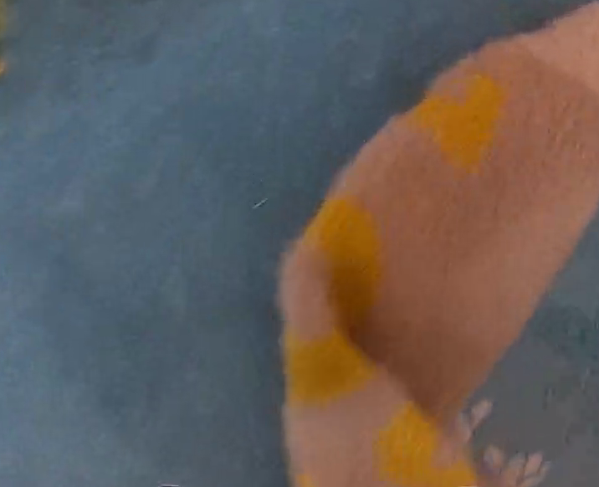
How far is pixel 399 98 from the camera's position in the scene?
0.157m

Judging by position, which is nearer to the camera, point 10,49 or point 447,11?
point 10,49

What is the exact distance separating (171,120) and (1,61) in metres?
0.052

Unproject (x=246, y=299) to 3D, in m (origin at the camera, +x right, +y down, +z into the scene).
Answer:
(-0.015, 0.016, 0.144)

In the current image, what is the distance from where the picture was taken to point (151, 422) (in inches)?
5.37

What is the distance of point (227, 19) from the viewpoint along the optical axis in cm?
13.6

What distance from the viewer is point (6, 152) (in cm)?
12.0

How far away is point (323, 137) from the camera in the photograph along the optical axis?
0.490ft

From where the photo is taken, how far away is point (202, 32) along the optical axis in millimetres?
134

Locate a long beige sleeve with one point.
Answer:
(437,274)

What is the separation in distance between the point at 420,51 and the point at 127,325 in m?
0.123

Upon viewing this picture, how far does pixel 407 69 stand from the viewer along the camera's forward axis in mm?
157

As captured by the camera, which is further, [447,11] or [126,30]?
[447,11]

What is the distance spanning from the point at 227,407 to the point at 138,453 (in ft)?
0.099

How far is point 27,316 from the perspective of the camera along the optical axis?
0.123 m

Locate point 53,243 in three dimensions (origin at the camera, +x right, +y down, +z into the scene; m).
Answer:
(-0.064, -0.003, 0.125)

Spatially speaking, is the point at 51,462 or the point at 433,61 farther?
the point at 433,61

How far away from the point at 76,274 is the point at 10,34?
7.0 centimetres
